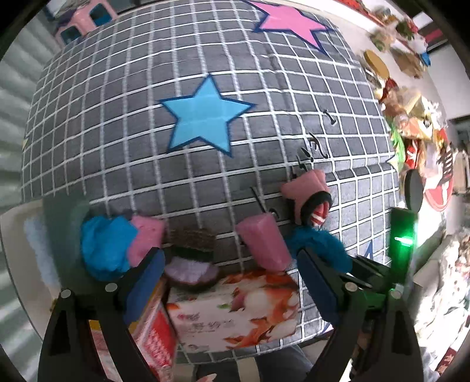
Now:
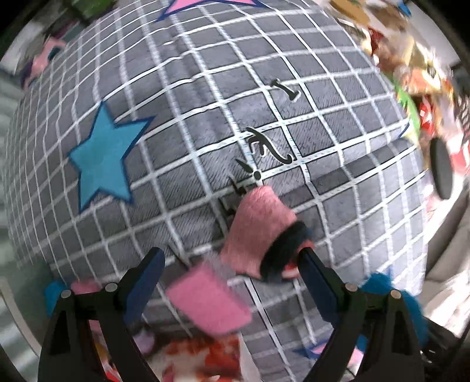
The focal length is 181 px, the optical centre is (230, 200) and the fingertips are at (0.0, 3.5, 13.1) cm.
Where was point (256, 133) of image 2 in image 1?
[313, 137]
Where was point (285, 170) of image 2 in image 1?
[324, 161]
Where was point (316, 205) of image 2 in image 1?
[337, 184]
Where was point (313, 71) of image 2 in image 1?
[345, 110]
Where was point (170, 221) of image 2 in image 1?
[259, 173]
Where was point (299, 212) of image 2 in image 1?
[329, 185]
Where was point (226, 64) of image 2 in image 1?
[301, 90]
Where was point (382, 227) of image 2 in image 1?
[369, 212]
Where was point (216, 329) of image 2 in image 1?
[267, 264]
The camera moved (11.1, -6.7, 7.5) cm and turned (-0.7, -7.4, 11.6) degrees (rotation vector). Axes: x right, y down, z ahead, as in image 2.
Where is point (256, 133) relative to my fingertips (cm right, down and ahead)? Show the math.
In image 1: (313, 137)
Lens distortion: too large to triangulate
Depth by eye ≈ 14.8 cm
Right of the camera ≈ 2.3 cm
Down from the camera ≈ -5.8 cm
Offset = (right, down, depth) - fingertips = (2.3, -5.8, 14.8) - (0.0, 3.5, 13.1) = (2.3, -9.3, 1.7) cm
Between the fingers? no
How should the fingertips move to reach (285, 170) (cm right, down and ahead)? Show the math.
In image 1: (324, 161)
Lens distortion: too large to triangulate
Depth by eye ≈ 14.9 cm
Right of the camera ≈ 4.7 cm
Down from the camera ≈ -2.6 cm
Offset = (right, down, depth) - fingertips = (4.7, -2.6, 14.9) - (0.0, 3.5, 13.1) = (4.7, -6.1, 1.8) cm
Between the fingers? no
